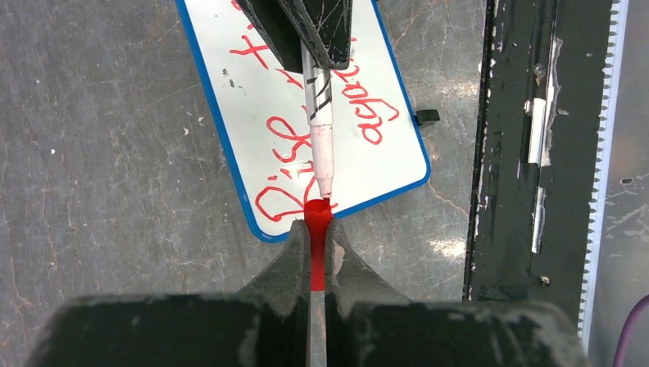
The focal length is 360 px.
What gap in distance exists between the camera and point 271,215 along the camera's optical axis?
0.277m

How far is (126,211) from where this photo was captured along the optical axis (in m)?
0.470

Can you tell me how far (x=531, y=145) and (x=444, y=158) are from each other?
3.62 inches

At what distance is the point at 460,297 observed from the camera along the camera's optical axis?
0.403 m

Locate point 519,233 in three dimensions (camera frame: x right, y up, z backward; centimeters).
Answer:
(21.5, -5.5, -38.7)

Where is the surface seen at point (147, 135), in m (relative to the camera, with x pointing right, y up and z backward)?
(-0.230, 0.062, -0.459)

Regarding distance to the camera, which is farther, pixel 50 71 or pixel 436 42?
pixel 50 71

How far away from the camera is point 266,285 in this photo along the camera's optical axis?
0.265 feet

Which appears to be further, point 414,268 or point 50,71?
point 50,71

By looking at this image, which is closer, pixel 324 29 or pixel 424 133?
pixel 324 29

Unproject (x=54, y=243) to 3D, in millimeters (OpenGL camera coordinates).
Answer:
(-378, -85, -492)

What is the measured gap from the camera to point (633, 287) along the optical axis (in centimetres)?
37.1

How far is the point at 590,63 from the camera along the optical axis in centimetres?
36.7

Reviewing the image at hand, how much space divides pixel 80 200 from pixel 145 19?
0.846ft

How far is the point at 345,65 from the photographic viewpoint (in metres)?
0.128

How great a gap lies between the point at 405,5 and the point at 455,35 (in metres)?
0.066

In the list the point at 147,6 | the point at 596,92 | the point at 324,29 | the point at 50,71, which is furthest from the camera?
the point at 50,71

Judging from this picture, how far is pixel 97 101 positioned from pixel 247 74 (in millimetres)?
302

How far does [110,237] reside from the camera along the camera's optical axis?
476mm

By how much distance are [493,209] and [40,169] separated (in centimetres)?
59.5

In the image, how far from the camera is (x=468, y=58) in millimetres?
389

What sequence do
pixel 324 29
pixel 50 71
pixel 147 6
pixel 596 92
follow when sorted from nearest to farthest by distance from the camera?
pixel 324 29 < pixel 596 92 < pixel 147 6 < pixel 50 71

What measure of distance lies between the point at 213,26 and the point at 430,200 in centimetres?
28.2
